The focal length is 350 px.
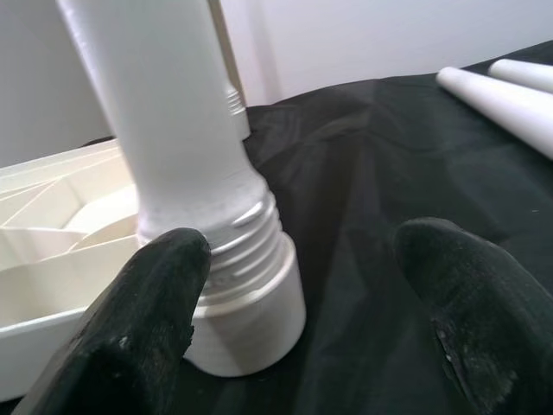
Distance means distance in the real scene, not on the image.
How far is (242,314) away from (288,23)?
1.978 feet

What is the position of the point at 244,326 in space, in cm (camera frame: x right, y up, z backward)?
(-1.1, -4.5, -12.6)

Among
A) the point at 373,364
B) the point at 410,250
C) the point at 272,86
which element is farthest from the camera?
the point at 272,86

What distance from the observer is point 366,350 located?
14.3cm

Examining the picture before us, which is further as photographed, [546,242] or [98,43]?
[546,242]

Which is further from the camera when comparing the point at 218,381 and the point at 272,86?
the point at 272,86

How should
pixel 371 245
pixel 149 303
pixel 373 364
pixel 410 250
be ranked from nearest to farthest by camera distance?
1. pixel 149 303
2. pixel 410 250
3. pixel 373 364
4. pixel 371 245

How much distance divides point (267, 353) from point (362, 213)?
0.128 meters

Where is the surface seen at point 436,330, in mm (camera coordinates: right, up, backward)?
(36, -28, -77)

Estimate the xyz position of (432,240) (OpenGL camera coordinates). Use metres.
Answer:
(0.037, -0.009, -0.084)

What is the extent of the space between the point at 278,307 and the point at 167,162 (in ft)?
0.223

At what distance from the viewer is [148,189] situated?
116 millimetres

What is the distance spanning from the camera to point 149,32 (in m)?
0.097

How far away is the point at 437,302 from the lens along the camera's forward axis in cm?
7.9

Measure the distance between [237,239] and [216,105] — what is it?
44 mm

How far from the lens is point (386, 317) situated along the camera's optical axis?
15.6 cm

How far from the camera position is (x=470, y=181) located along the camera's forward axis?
0.792 ft

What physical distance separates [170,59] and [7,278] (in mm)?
135

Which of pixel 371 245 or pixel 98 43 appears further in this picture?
pixel 371 245

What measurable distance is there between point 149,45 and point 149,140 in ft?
0.089

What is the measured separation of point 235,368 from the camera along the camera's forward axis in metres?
0.136

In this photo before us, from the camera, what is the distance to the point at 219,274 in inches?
4.66

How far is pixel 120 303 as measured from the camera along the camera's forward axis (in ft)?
0.207
